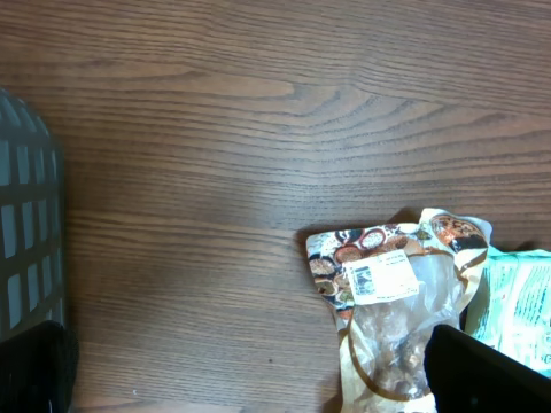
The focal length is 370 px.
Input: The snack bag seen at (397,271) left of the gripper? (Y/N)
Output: N
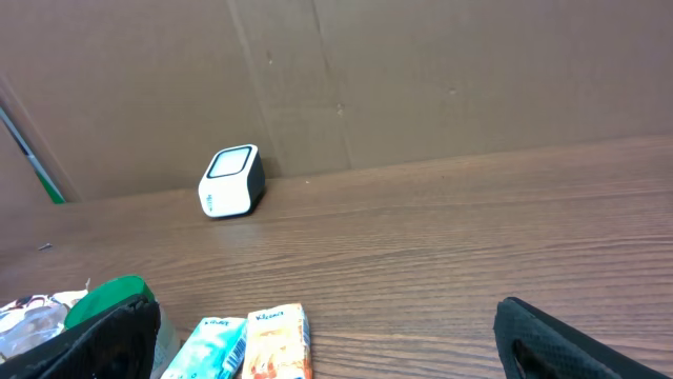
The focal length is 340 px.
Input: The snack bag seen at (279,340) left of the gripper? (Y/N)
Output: Y
